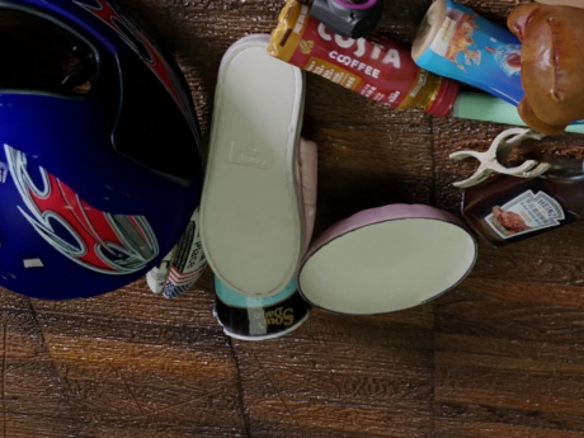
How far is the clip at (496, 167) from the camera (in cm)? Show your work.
Edge pixels: (453, 183), (549, 167)
True size ≈ 9.4 cm
Size in the image = √((549 - 453)² + (183 - 167)²) = 97 px
Focal length ≈ 1160 px
Depth = focal length · true size / size in the image = 1160 · 9.4 / 97 = 112.4 cm
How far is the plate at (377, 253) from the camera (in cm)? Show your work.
Edge pixels: (298, 279), (477, 244)
True size ≈ 19.0 cm
Size in the image = √((477 - 298)² + (279 - 244)²) = 182 px
Depth = focal length · true size / size in the image = 1160 · 19.0 / 182 = 121.1 cm
